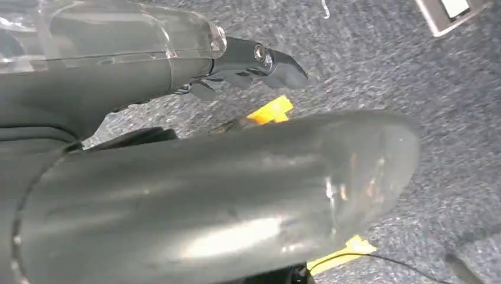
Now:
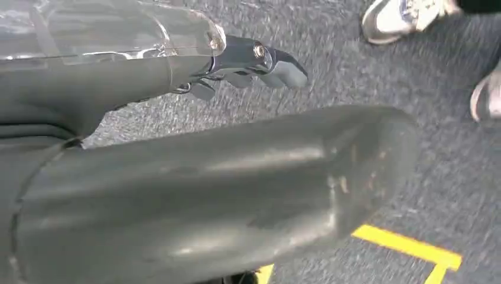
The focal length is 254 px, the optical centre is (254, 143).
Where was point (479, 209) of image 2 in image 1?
out of view
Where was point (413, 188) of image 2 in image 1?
[444, 123]
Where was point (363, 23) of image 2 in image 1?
out of view
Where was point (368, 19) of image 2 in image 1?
out of view
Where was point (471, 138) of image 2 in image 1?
out of view
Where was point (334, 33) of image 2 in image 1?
out of view
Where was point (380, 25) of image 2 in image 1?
out of view
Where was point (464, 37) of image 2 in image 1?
out of view
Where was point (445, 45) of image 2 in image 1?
out of view
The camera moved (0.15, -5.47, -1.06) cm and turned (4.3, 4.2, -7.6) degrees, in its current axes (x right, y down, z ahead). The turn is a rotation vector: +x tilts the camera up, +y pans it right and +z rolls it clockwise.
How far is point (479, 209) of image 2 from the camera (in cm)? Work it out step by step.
In image 1: out of view, so can't triangulate
Depth: about 60.1 cm
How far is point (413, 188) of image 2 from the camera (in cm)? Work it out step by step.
In image 1: (444, 123)
Lens distortion: small
With the camera's turn undone = (444, 123) rotated by (-4.3, -4.2, 7.6) degrees = (416, 165)
Shift in y = 165 - 188 = -23 px
Pixels from centre = 165 - 143 = 22 px
Depth = (focal length * move down - pixels from centre * move ahead) / shift = (254 * (-5.47) - 22 * (-1.06)) / (-23) = (-1389.38 - (-23.32)) / (-23) = -1366.06 / (-23) = 59.4 cm
